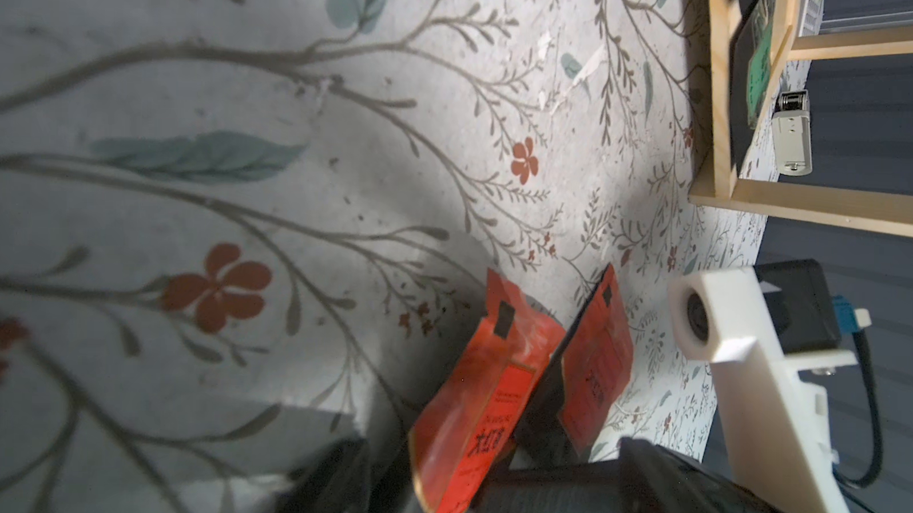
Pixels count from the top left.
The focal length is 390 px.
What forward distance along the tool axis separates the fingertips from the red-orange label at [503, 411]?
Counting only the direction the gripper points, the red-orange label at [503, 411] is ahead of the jaw tips by 0.9 inches.
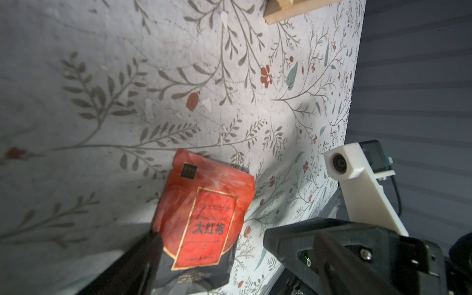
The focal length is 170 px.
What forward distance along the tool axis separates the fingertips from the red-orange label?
Counting only the direction the gripper points, the red-orange label is ahead of the jaw tips by 0.9 inches.
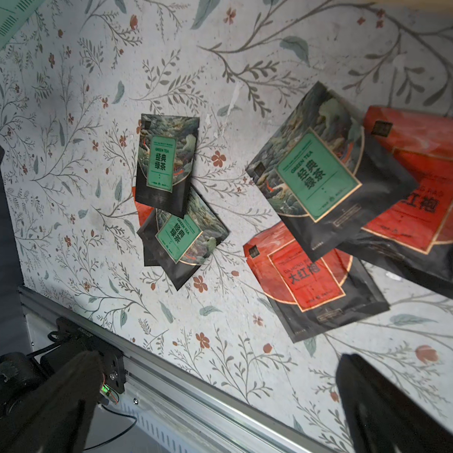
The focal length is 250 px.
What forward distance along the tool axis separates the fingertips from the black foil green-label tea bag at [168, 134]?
Counting only the direction the gripper points, the black foil green-label tea bag at [168, 134] is ahead of the jaw tips by 7.9 inches.
